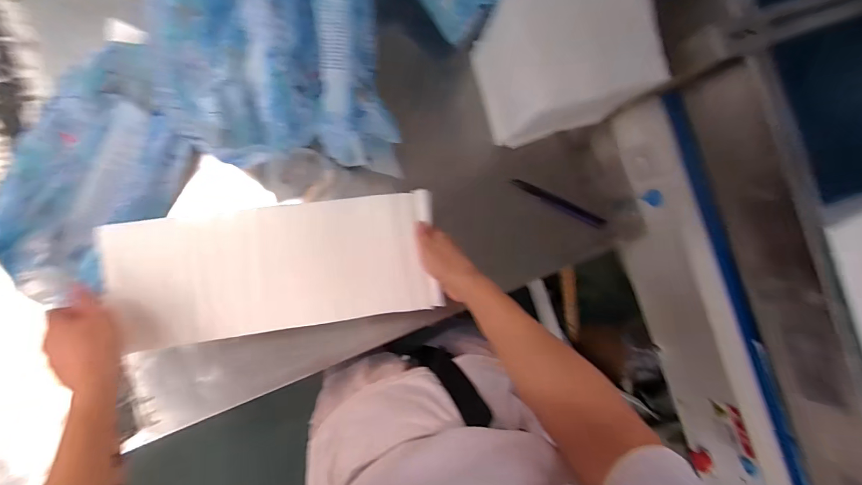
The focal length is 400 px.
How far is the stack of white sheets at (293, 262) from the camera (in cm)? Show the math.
Edges: (104, 290), (416, 250)
True span ≈ 39.0 cm
Apparent span = √((416 - 104)² + (290 - 250)²) = 315 px
Depth = focal length · true span / apparent span = 400 · 39.0 / 315 = 49.5 cm
